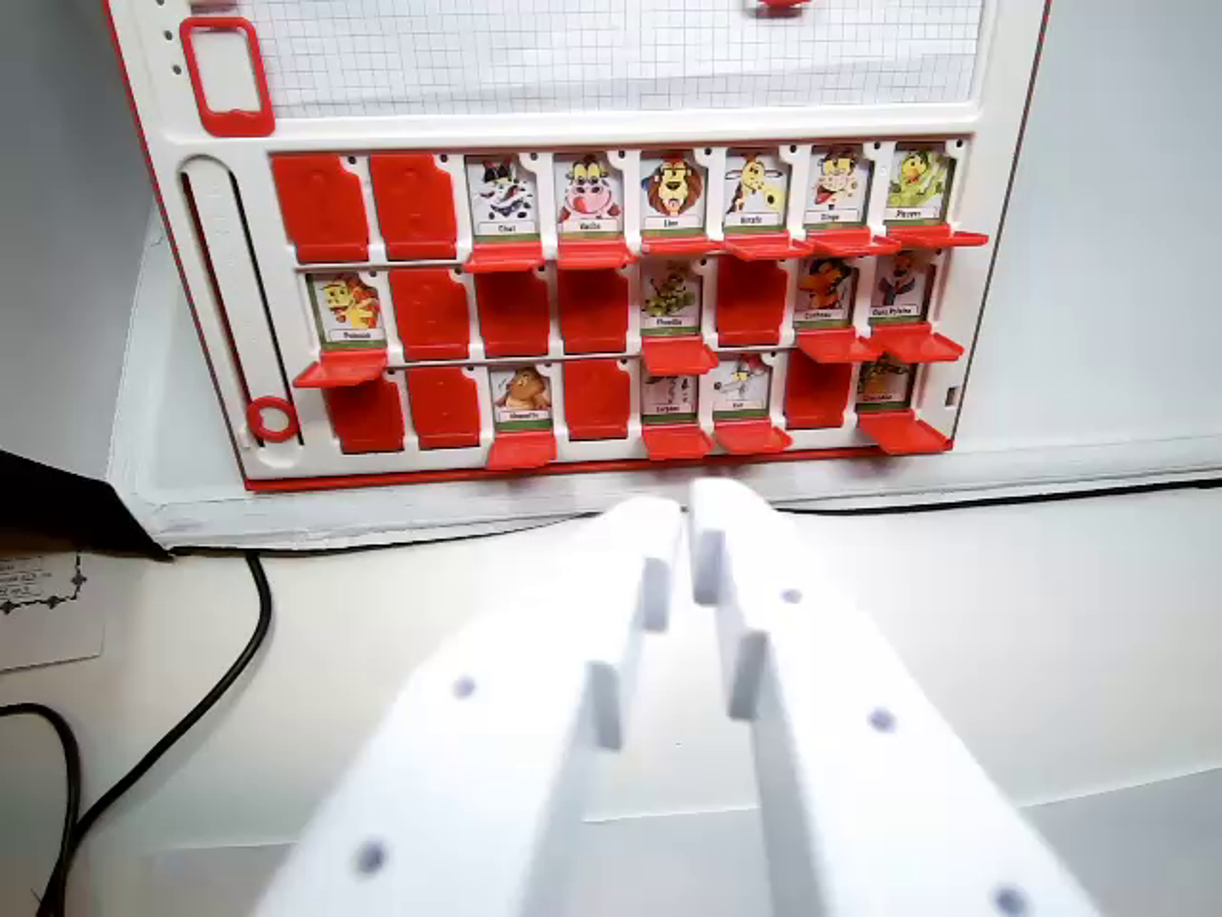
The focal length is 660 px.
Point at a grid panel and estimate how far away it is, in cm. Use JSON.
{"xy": [611, 48], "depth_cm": 22.7}
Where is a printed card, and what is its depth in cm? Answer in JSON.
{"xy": [39, 602], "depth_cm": 27.7}
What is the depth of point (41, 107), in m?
0.273
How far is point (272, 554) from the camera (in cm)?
29.4
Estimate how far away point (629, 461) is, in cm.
29.7
